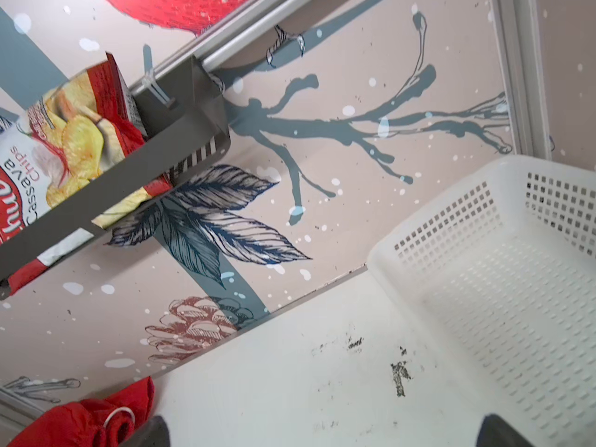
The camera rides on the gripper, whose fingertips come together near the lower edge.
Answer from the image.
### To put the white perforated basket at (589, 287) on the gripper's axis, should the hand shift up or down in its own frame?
Shift down.

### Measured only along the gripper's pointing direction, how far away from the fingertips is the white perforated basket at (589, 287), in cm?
About 25.2 centimetres.

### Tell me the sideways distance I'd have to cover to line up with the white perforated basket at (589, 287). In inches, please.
Maybe 12.6 inches right.

